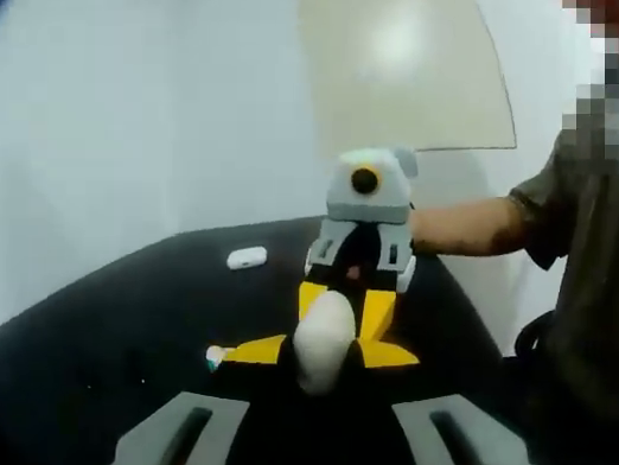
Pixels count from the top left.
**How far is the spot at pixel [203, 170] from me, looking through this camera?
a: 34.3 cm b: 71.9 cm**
b

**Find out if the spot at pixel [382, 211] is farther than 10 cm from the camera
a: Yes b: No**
a

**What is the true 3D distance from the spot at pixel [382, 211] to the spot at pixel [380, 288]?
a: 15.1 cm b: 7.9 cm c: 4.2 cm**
b

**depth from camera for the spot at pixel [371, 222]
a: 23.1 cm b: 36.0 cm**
a

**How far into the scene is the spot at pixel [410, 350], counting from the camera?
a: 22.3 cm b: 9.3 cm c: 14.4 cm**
c

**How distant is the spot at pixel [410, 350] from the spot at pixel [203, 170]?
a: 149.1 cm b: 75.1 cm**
b

